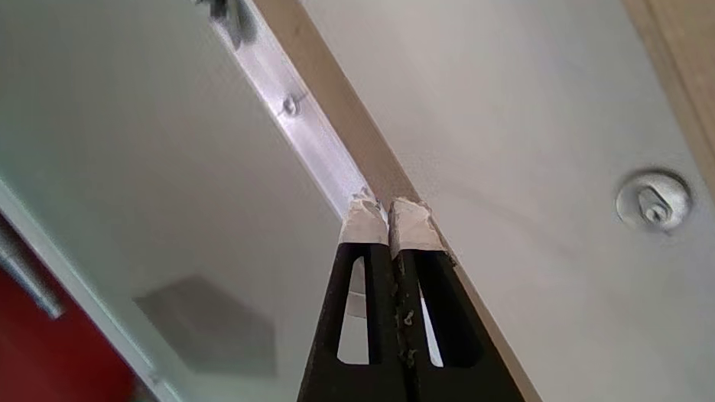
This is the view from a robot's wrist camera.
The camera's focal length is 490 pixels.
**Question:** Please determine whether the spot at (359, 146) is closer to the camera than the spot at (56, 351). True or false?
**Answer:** True

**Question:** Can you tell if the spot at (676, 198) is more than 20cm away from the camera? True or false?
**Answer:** True

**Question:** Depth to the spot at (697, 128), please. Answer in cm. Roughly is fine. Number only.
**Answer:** 21

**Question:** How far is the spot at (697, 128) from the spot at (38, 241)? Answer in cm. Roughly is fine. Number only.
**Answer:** 65

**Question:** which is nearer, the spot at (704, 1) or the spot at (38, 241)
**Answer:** spot at (704, 1)

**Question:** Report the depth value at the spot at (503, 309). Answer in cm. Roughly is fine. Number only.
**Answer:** 46

